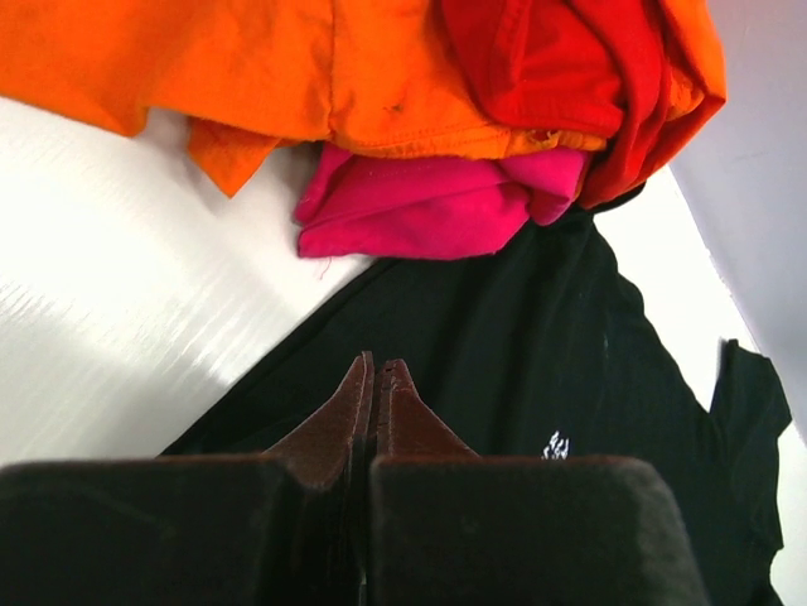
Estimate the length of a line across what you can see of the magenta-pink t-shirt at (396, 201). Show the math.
Physical size ≈ 12.9 cm
Edges: (300, 199), (569, 205)
Size in pixels = sqrt((569 - 300)^2 + (205 - 199)^2) = 269 px
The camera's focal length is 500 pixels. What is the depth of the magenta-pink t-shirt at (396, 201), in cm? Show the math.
Distance from the camera = focal length * physical size / size in pixels = 500 * 12.9 / 269 = 24.0 cm
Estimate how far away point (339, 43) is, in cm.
17.2
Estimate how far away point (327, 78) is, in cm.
17.8
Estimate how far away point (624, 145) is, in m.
0.231
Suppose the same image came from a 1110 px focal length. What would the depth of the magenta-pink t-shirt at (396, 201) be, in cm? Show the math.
Distance from the camera = focal length * physical size / size in pixels = 1110 * 12.9 / 269 = 53.2 cm
